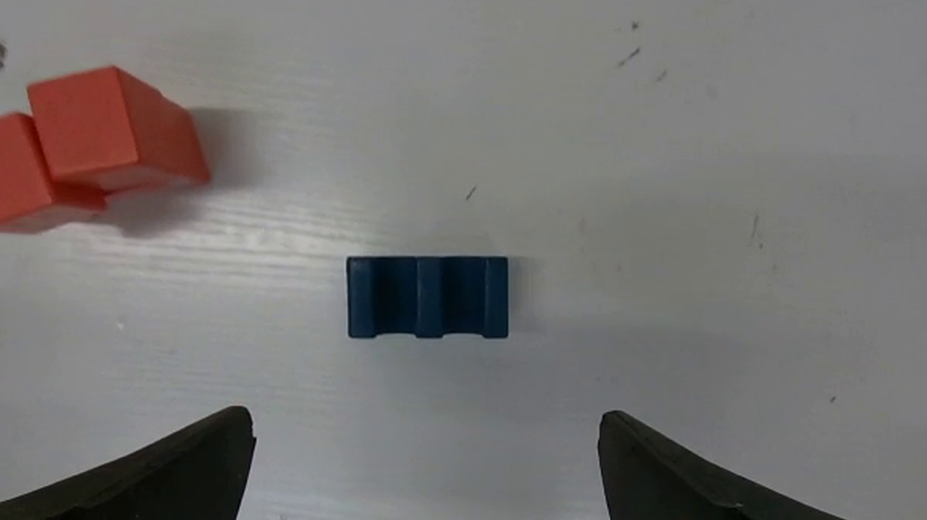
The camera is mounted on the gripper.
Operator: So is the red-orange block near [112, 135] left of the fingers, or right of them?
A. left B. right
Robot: A
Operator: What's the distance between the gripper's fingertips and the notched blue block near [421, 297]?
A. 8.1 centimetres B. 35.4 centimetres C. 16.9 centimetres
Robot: A
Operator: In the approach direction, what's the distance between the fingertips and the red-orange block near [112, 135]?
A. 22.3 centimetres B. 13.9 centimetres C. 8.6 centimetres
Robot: C
